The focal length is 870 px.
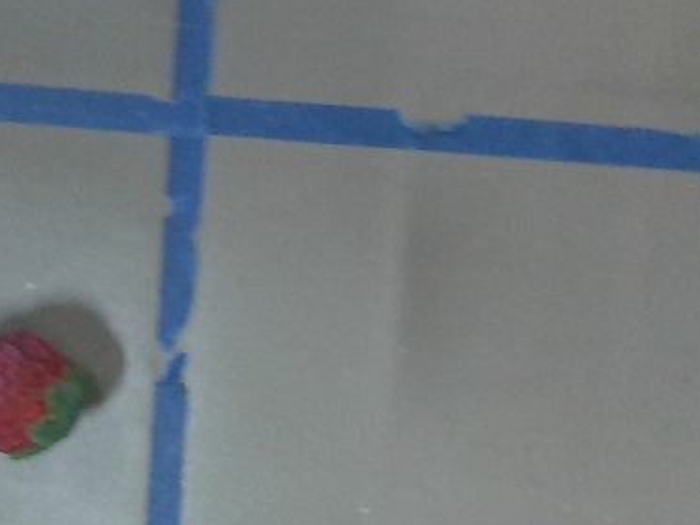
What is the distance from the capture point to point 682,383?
0.752 ft

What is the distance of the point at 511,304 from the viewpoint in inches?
8.97

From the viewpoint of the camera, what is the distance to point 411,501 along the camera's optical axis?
0.777ft

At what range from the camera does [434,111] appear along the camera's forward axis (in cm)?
22.2

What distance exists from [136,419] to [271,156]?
0.081 m

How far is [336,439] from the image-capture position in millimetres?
235

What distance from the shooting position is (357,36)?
220 millimetres

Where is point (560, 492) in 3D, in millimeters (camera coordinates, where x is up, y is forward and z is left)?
(-62, 235, -57)

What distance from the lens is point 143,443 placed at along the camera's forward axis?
238 millimetres

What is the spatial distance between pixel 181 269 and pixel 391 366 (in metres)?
0.061

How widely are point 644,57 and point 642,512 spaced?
0.391 feet

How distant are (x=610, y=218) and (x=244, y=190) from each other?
9.3cm

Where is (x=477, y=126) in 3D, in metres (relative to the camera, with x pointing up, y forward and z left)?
(0.034, 0.222, -0.032)

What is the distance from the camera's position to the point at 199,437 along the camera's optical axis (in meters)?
0.237

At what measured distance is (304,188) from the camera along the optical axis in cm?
22.6

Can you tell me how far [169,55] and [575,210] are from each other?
10.9 centimetres

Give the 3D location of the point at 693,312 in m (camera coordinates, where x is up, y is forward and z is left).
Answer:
(-0.013, 0.226, -0.088)

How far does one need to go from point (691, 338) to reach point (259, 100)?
0.127m
